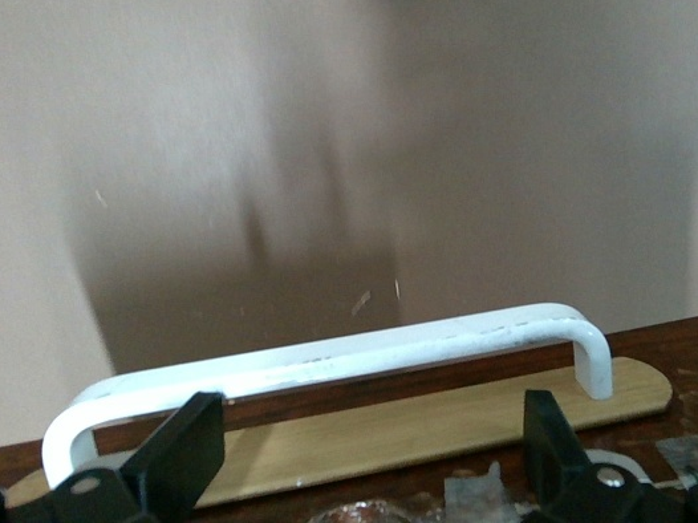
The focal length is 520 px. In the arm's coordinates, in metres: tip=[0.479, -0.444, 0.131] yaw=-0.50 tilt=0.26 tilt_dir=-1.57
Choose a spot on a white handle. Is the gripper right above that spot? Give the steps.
White handle: at (336, 372)
Where the gripper would land: (358, 245)
Gap right in the image ≈ -0.012 m
Gap up in the image ≈ 0.017 m (measured parallel to the ground, though from here the point appears below the landing spot)
Image right, in the arm's axes = (cos(yaw), sin(yaw)) = (cos(-0.50), sin(-0.50)) = (0.878, -0.479)
Image up, in the arm's axes = (-sin(yaw), cos(yaw)) = (0.479, 0.878)
Move = gap right × image right + gap up × image up = -0.012 × (0.878, -0.479) + 0.017 × (0.479, 0.878) = (-0.002, 0.021) m
Target = tip + move = (0.479, -0.444) + (-0.002, 0.021) = (0.477, -0.423) m
Distance to move = √((-0.002)² + 0.021²) = 0.021 m
Lined up (within 0.02 m)? 0.021 ≥ 0.02, so no
